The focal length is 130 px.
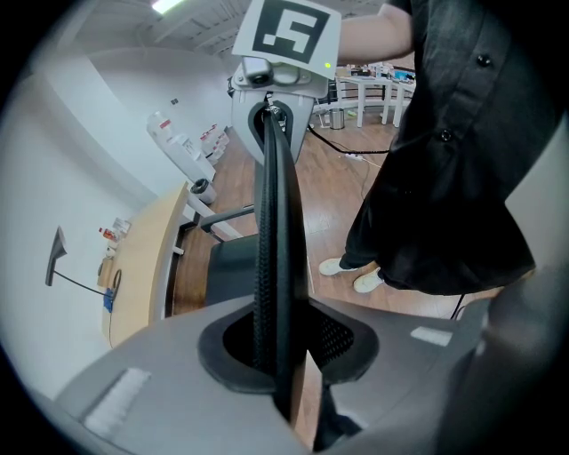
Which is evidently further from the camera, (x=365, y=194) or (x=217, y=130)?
(x=217, y=130)

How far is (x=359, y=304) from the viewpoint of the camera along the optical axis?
79.8 cm

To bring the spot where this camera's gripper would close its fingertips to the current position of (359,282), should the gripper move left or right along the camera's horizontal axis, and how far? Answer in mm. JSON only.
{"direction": "right", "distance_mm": 529}

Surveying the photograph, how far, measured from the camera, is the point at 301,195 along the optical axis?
4.433 ft

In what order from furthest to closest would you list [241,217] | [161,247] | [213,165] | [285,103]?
[213,165] → [241,217] → [161,247] → [285,103]

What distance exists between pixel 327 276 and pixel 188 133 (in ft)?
10.34

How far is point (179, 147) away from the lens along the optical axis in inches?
54.59

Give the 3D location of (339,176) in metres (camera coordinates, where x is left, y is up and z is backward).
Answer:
(-0.599, 0.539, -1.335)

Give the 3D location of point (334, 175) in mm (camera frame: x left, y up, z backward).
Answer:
(-558, 556, -1359)

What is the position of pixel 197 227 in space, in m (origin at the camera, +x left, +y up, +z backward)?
(1.147, -0.015, -1.597)

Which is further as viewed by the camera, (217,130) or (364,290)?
(217,130)

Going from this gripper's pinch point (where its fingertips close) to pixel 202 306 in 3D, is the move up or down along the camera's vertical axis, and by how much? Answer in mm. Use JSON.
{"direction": "down", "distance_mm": 746}

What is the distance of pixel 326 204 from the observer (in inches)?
47.96

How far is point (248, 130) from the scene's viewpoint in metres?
0.13

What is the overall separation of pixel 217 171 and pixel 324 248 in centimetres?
222.0

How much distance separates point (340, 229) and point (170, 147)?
2.35 m

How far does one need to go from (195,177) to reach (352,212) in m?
2.24

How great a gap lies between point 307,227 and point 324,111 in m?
2.76

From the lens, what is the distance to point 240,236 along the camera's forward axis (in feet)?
3.96

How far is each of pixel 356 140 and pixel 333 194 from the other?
107.3 centimetres

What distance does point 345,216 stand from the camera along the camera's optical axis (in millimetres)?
1115

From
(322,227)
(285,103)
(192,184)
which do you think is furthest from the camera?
(192,184)

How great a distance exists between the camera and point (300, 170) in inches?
60.75

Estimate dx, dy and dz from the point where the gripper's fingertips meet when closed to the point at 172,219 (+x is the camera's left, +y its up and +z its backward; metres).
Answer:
(0.546, 0.087, -0.427)

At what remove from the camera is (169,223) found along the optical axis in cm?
51.3

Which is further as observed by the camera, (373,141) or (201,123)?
(201,123)

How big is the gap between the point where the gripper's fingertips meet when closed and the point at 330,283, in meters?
0.95
